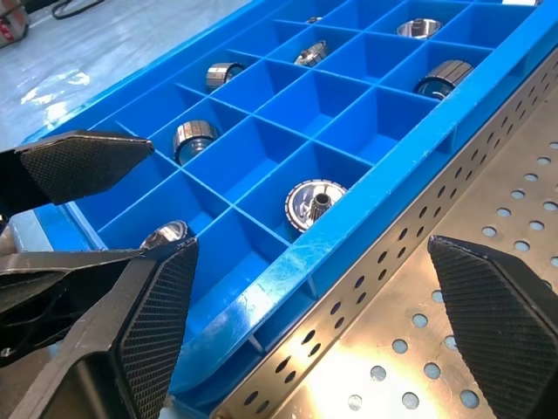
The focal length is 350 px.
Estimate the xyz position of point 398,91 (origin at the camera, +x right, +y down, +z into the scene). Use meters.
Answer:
(0.070, -0.068, 0.197)

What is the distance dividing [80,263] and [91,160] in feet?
0.208

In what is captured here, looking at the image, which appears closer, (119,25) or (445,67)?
(445,67)

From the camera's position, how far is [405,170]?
5.33 inches

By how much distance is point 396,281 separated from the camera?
17.4 cm

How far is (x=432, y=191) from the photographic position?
0.160 m

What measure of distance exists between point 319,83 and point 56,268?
0.198 m

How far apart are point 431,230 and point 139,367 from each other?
16.6cm

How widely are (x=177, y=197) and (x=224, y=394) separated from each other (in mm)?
119

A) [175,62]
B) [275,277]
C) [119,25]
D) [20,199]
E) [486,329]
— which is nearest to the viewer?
[486,329]

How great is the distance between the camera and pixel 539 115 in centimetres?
21.9

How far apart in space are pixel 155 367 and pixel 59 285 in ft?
0.139

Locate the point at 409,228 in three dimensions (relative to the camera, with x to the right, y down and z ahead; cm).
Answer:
(6.3, 0.9, 16.1)

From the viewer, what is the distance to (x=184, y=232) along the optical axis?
0.585 ft

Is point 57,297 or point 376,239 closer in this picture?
point 57,297

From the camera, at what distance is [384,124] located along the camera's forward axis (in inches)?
8.56

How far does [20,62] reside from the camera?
595 mm

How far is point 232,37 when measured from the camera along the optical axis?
0.297 metres

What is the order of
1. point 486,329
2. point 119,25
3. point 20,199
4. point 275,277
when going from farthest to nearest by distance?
point 119,25 > point 20,199 > point 275,277 > point 486,329

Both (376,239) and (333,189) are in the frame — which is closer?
(376,239)

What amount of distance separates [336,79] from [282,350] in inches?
6.70

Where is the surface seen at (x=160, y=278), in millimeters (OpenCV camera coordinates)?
(-24, 15, 74)

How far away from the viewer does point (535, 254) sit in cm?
16.6
